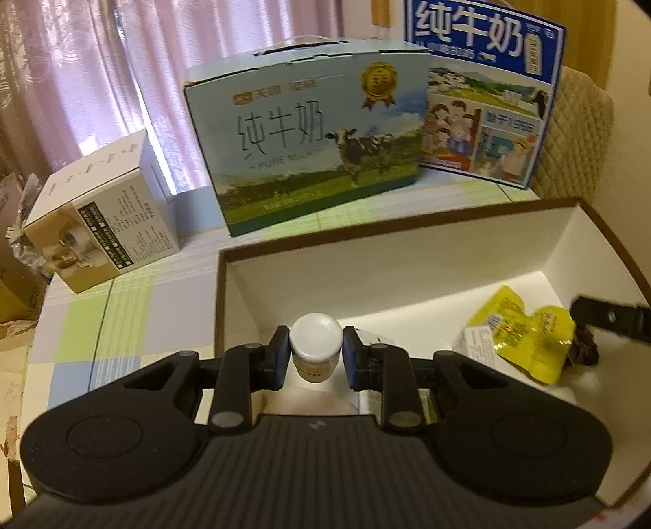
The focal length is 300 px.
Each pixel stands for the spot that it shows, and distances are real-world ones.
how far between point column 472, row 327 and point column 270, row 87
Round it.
29cm
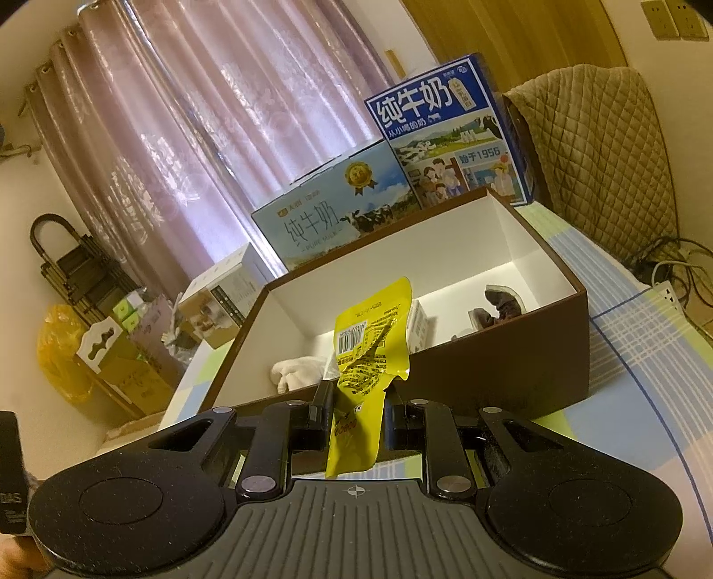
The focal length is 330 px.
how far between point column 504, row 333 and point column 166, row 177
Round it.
176cm
